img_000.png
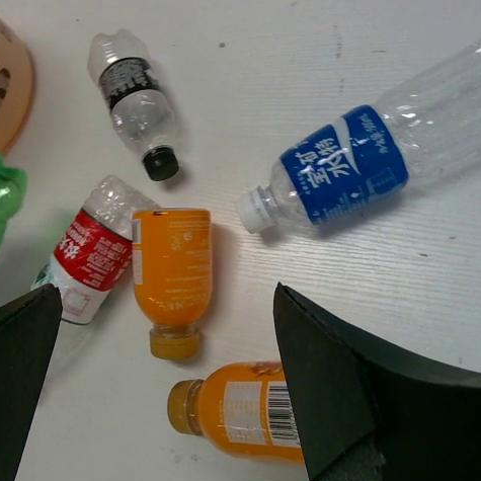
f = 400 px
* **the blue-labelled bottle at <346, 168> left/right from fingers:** right: 11.2 centimetres
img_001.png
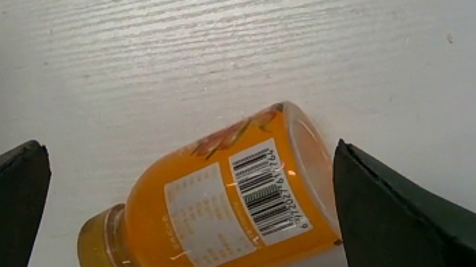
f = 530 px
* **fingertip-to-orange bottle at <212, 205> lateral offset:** right: 0.6 centimetres
